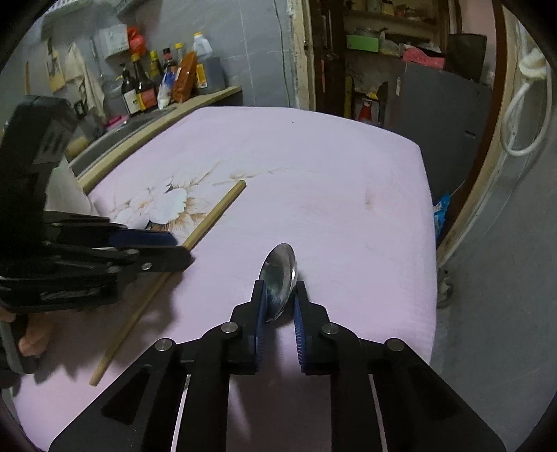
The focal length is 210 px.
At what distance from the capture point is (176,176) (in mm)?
241

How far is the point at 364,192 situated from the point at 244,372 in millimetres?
180

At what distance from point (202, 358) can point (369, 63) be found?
6.606 ft

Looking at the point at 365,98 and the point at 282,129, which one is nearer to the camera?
the point at 282,129

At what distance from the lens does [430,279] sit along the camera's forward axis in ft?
0.403

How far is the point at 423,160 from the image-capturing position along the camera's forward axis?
2.836 feet

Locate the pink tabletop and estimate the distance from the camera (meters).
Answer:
(330, 173), 0.211 meters

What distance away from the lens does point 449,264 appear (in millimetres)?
784

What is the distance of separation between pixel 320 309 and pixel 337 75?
1504mm

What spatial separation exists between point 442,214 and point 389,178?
3.051 ft

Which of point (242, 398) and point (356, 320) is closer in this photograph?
point (242, 398)

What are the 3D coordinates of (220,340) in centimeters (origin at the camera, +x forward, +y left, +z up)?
(6.9, 2.0, -3.9)

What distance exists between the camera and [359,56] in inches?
47.79

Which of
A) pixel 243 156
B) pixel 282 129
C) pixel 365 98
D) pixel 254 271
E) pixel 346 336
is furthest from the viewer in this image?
pixel 365 98

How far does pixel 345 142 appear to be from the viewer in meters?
0.254

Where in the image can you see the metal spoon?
(280, 277)

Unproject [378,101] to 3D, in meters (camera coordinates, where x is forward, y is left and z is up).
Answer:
(1.267, -0.775, 0.989)

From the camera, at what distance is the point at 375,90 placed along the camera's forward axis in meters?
1.377

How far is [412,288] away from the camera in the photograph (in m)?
0.120
